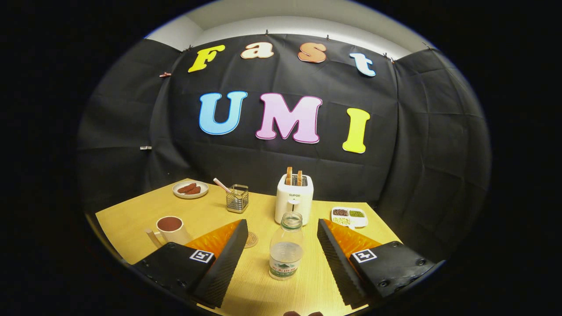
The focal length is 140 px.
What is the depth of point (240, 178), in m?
0.82
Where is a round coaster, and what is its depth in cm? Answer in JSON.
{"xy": [252, 238], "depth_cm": 37.7}
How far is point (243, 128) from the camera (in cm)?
77.1
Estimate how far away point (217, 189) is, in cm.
73.0
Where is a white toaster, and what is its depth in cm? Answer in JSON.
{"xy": [293, 194], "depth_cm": 45.0}
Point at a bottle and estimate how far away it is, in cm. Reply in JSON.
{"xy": [286, 246], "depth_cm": 18.9}
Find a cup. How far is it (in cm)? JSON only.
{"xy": [178, 235], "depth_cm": 21.9}
